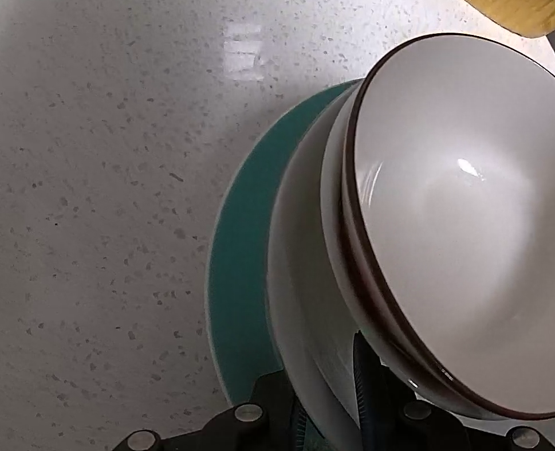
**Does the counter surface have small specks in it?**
Yes, the pale surface is speckled.

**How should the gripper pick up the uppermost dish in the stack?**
Pinch its rim gently and lift slowly.

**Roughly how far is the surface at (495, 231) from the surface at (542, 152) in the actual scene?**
50 millimeters.

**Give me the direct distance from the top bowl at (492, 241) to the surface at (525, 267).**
24 millimeters.

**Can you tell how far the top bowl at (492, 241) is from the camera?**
160 millimeters.

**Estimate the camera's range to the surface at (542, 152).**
139 millimeters.

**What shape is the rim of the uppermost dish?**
The rim is round.

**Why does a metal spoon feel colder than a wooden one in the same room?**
Metal conducts heat away from your hand faster than wood does.

